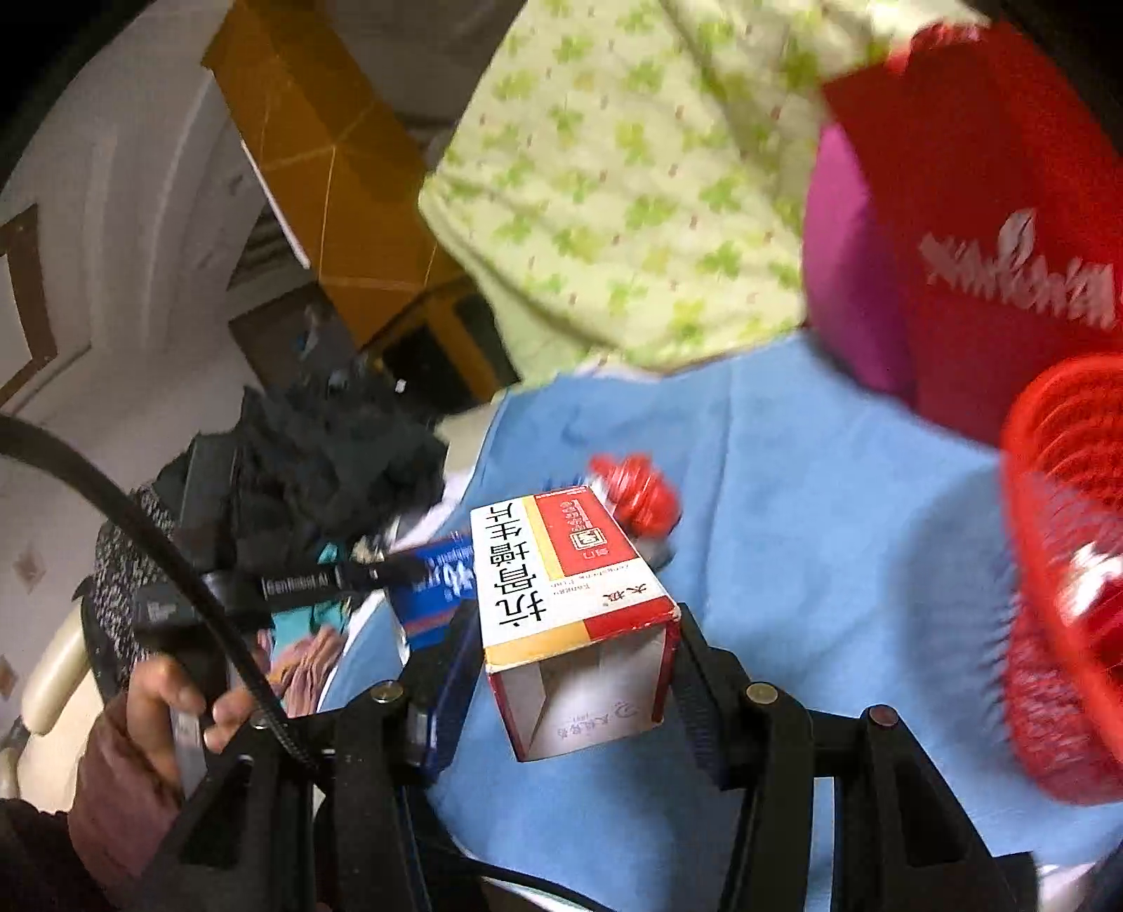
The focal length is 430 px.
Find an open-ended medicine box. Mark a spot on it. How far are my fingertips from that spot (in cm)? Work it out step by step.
Where the fingertips would meet: at (573, 613), depth ≈ 12.9 cm
Open-ended medicine box: at (579, 625), depth ≈ 9.2 cm
Ahead = object depth − fingertip depth = 9.2 − 12.9 = -3.7 cm
Right of the fingertips ≈ 0.1 cm
Down from the fingertips ≈ -0.8 cm
Distance = √(ahead² + right² + down²) = √((-3.7)² + 0.1² + (-0.8)²) = 3.8 cm
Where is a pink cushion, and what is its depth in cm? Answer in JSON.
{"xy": [851, 286], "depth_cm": 35.6}
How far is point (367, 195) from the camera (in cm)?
90.2
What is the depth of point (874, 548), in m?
0.257
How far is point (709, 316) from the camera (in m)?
0.824
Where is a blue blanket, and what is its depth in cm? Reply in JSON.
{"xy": [840, 539], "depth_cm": 28.2}
